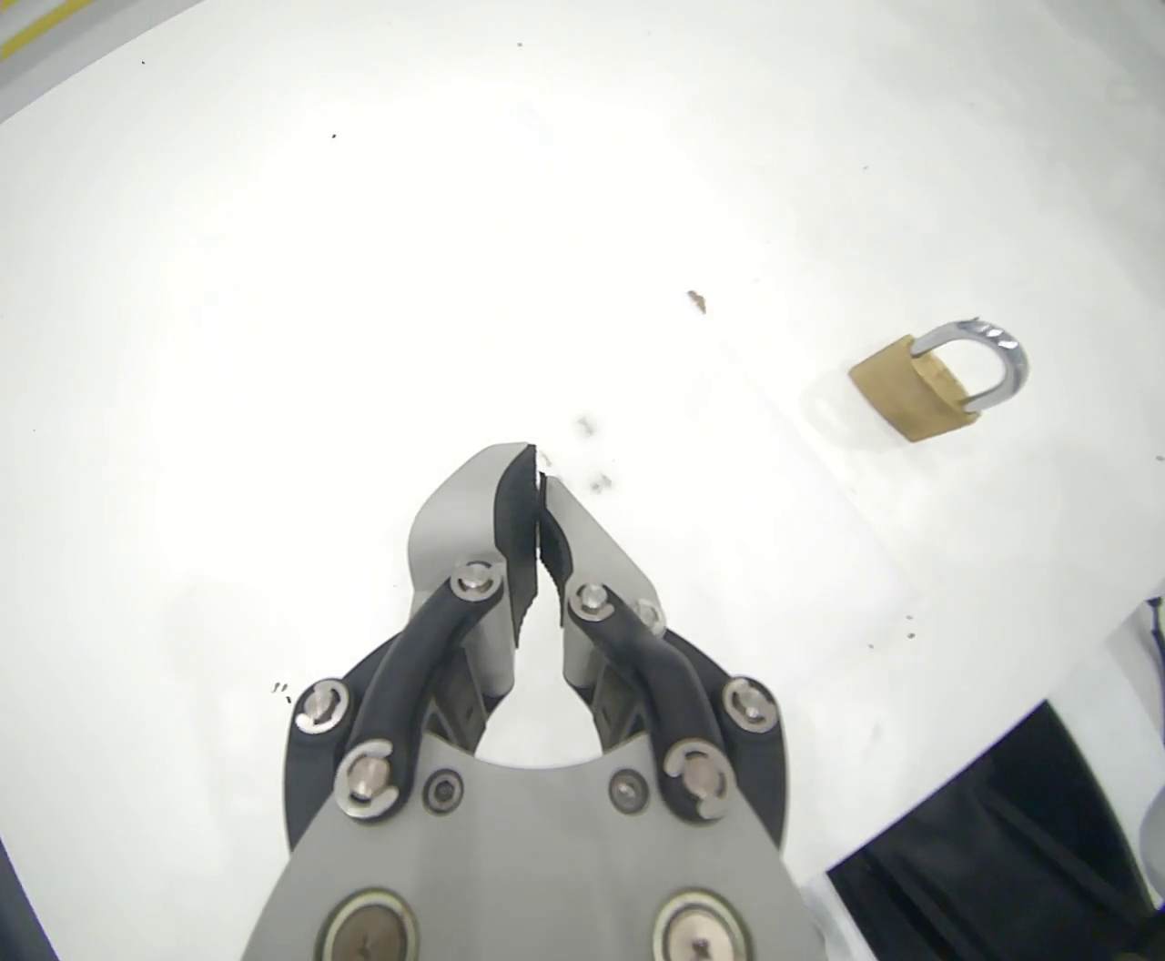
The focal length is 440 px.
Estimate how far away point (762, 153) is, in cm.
22.2
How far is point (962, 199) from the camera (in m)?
0.22
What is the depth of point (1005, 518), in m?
0.20
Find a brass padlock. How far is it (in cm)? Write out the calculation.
Location: (907, 385)
Endpoints: (880, 413), (1010, 336)
Apparent size = sqrt((1010 - 880)^2 + (413 - 336)^2) = 151 px
Actual size ≈ 5.8 cm
Depth = focal length * actual size / apparent size = 440 * 5.8 / 151 = 16.9 cm
